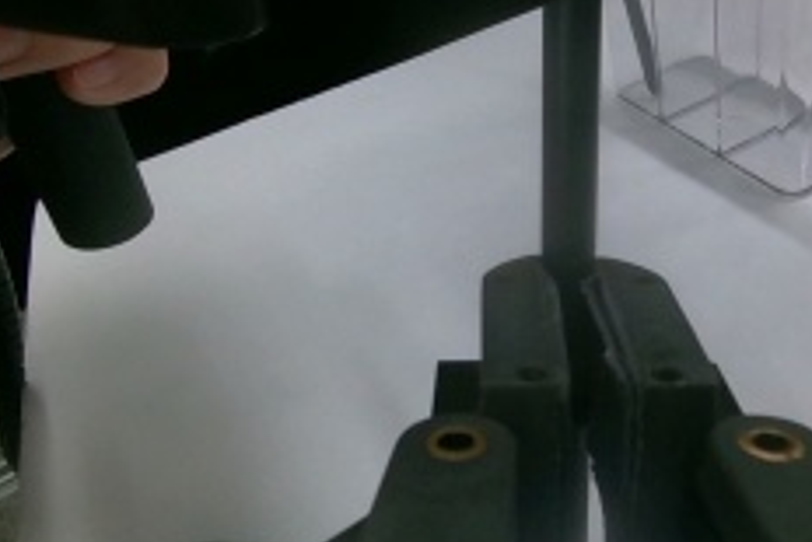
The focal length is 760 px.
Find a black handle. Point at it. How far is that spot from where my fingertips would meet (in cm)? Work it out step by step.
Where the fingertips would meet: at (559, 319), depth ≈ 11.2 cm
Black handle: at (71, 141), depth ≈ 17.6 cm
Ahead = object depth − fingertip depth = 17.6 − 11.2 = 6.4 cm
Right of the fingertips ≈ -10.8 cm
Down from the fingertips ≈ -3.8 cm
Distance = √(ahead² + right² + down²) = √(6.4² + (-10.8)² + (-3.8)²) = 13.1 cm
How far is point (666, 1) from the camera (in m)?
0.304
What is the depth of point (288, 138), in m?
0.433
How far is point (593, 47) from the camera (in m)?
0.079
